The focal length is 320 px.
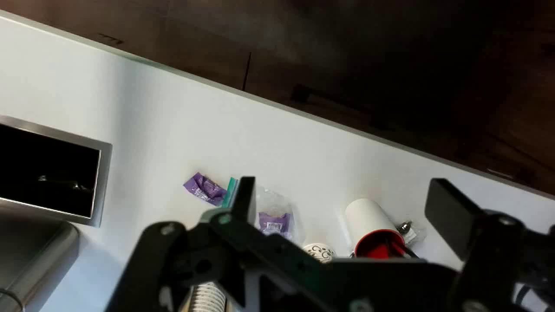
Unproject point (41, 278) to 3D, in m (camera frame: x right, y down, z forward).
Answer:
(-0.396, 0.202, 0.528)

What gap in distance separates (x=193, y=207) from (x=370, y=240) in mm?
349

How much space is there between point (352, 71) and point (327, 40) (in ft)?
0.601

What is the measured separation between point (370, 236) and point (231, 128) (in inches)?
13.07

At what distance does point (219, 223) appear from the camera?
11.2 centimetres

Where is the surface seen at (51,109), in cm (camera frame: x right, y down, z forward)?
(-37.8, -7.9, 52.6)

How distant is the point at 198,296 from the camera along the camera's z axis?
614 mm

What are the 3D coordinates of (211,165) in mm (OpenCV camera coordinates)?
(-127, 15, 584)

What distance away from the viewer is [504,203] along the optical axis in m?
0.660

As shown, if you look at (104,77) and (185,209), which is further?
(185,209)

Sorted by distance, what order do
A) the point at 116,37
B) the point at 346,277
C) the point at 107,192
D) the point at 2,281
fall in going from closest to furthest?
1. the point at 346,277
2. the point at 2,281
3. the point at 107,192
4. the point at 116,37

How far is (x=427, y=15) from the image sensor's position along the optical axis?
1384 mm

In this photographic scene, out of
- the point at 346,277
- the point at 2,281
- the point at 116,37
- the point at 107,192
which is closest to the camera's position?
the point at 346,277

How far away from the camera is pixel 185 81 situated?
520 mm

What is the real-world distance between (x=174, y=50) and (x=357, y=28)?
0.808 meters

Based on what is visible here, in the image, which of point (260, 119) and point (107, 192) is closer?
point (260, 119)

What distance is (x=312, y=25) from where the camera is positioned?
1.383m

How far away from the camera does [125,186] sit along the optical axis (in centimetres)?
59.3

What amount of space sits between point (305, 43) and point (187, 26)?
1.678ft

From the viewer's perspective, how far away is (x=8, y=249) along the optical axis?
0.533 m

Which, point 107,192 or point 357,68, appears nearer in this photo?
point 107,192

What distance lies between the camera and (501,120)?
1.296 metres

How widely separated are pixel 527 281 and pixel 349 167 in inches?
19.36
